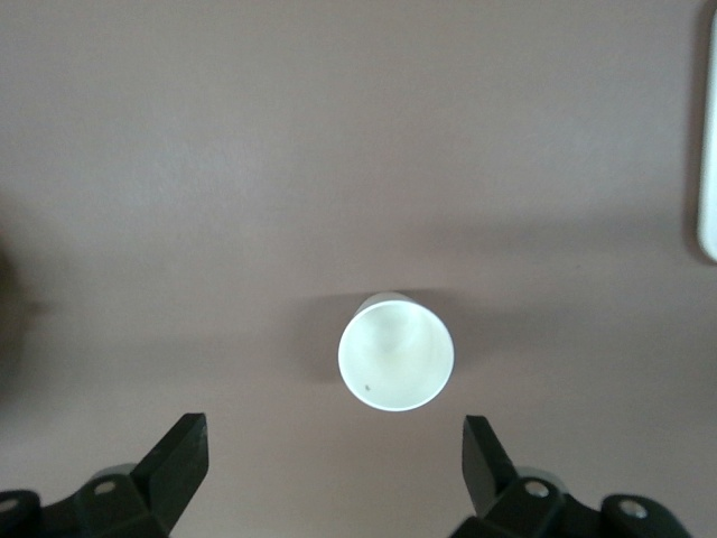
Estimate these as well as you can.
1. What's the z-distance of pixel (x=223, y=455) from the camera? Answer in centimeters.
39.3 cm
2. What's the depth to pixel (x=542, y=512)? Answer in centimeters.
9.5 cm
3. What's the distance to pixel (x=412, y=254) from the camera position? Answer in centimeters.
36.4 cm
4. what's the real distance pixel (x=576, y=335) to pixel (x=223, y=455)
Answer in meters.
0.332 m
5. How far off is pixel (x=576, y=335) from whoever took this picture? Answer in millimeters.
375 mm
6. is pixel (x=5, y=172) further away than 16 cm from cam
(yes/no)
Yes
